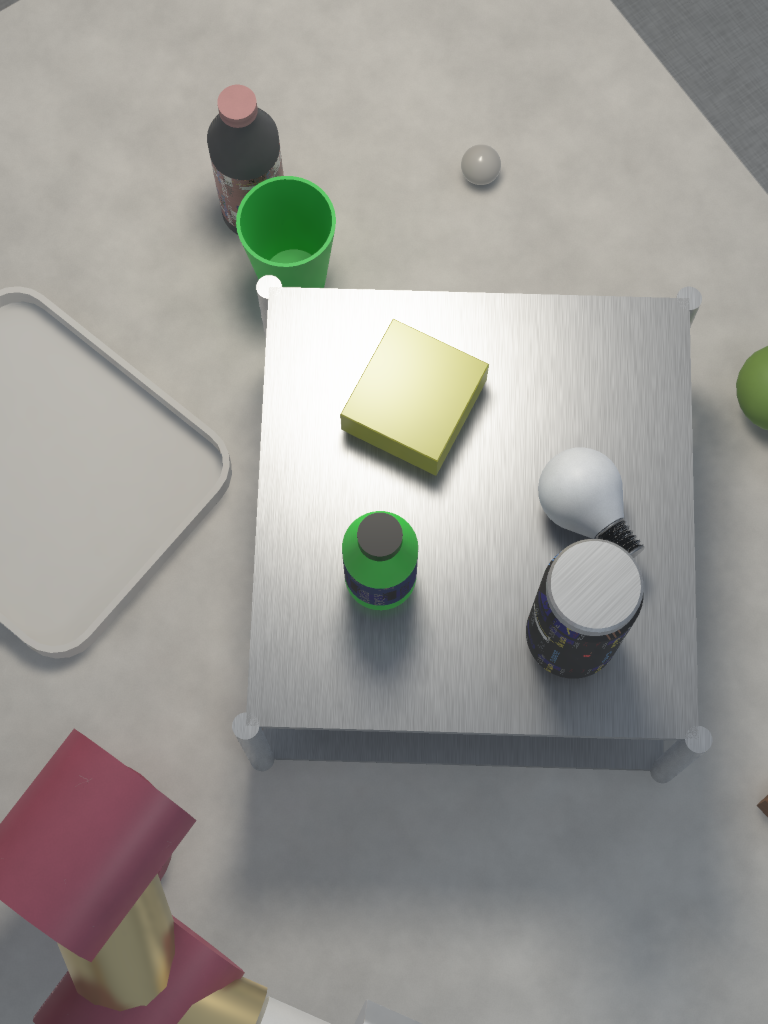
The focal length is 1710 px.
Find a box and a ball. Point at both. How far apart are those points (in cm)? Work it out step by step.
Box: at (414, 396), depth ~ 122.8 cm
Ball: at (480, 164), depth ~ 146.5 cm
Gap in the image plane ~ 22.3 cm
Depth gap = 146.5 - 122.8 = 23.7 cm
Distance = sqrt(gap in the image plane**2 + depth gap**2) = sqrt(22.3**2 + 23.7**2) = 32.5 cm
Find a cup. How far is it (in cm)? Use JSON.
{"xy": [288, 231], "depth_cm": 144.8}
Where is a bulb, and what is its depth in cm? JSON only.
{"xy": [587, 497], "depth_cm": 118.4}
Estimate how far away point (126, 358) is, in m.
1.451
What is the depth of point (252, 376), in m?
1.446
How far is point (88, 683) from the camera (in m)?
1.373
